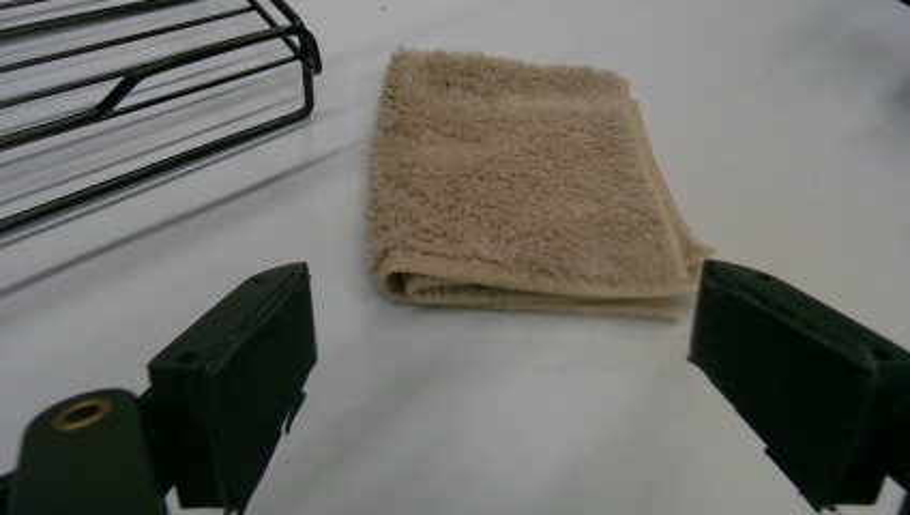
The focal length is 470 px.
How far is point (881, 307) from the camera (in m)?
0.205
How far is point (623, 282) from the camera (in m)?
0.171
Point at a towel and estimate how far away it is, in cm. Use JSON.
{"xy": [526, 219], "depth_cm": 17.8}
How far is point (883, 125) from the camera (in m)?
0.285
